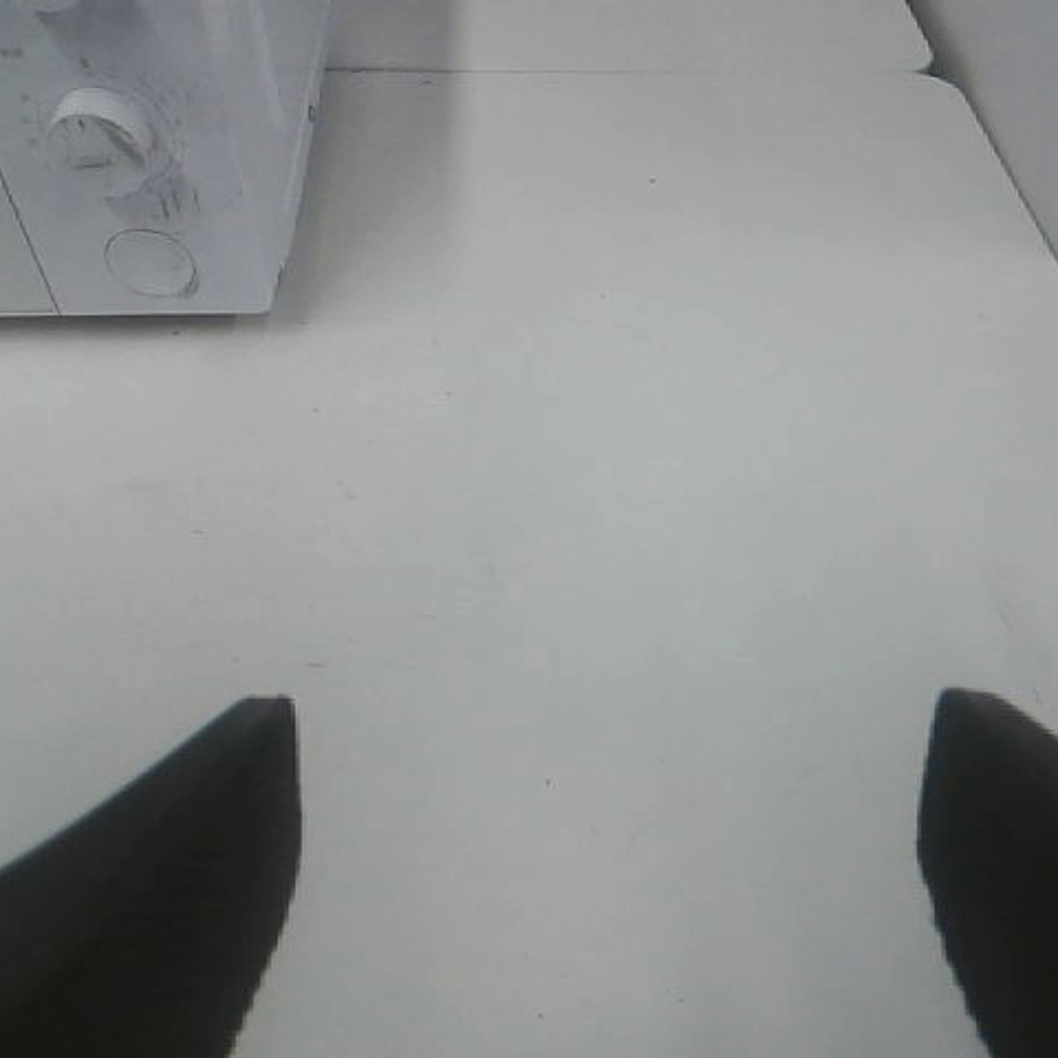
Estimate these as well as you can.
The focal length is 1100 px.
For the round button at pixel column 150, row 263, is its width over 0.8 inches?
Answer:
Yes.
If I'm looking through this camera, how far away is the round button at pixel column 150, row 263? [inches]
Answer:
Around 18.7 inches.
